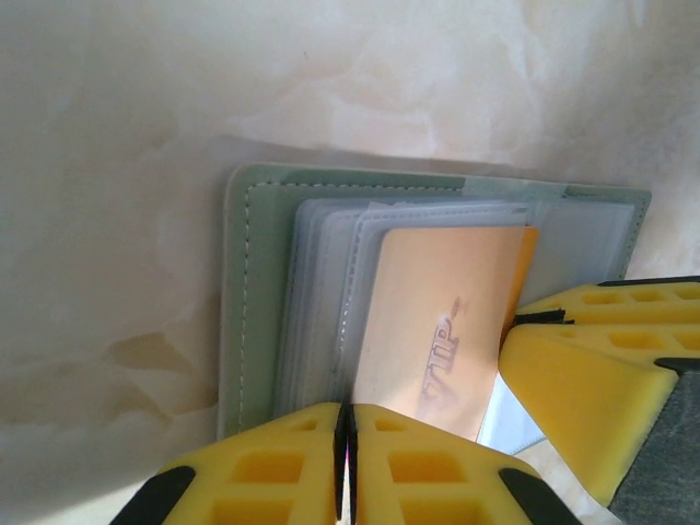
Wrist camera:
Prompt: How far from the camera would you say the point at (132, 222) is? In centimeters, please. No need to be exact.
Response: about 7 cm

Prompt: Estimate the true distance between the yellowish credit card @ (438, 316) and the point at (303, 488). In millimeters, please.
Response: about 55 mm

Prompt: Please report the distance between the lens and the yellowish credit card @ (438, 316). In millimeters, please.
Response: about 102 mm

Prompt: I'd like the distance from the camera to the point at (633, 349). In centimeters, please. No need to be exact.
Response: about 9 cm

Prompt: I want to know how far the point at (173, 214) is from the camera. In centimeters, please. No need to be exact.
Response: about 7 cm

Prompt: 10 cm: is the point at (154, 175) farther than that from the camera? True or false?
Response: false

